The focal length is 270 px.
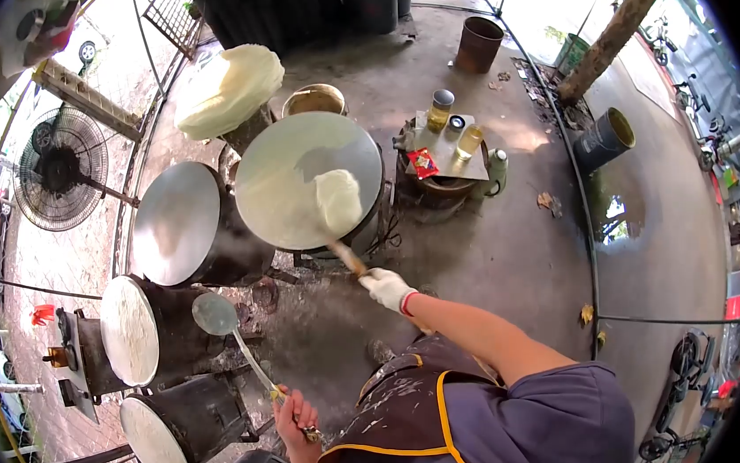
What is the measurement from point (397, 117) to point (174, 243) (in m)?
1.491

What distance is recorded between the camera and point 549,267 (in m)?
1.457

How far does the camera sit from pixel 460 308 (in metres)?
0.417

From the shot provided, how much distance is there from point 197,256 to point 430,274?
1.153 meters

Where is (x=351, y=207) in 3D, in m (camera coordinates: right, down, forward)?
(-0.042, -0.056, 0.642)

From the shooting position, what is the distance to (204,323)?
0.458 m

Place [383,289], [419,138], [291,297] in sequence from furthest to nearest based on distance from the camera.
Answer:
[291,297] → [419,138] → [383,289]

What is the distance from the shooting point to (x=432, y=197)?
3.667 feet

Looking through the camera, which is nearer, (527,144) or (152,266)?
(152,266)

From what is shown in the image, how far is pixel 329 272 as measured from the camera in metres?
1.441

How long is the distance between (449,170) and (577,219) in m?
1.249

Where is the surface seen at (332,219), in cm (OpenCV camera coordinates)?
(-8.7, -2.7, 62.7)

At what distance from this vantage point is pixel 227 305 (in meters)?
0.468

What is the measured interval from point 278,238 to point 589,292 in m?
2.005

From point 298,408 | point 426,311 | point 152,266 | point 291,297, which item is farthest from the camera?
point 291,297

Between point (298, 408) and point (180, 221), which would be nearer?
point (298, 408)

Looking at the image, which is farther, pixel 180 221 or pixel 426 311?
pixel 180 221

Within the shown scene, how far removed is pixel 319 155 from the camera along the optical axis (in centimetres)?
67.5

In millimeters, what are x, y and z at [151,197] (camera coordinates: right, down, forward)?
(-694, -114, 656)

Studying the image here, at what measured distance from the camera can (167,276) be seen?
24.31 inches

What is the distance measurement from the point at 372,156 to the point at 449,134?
0.525m

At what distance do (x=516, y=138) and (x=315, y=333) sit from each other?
1.815 metres

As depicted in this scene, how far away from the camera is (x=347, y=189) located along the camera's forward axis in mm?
650
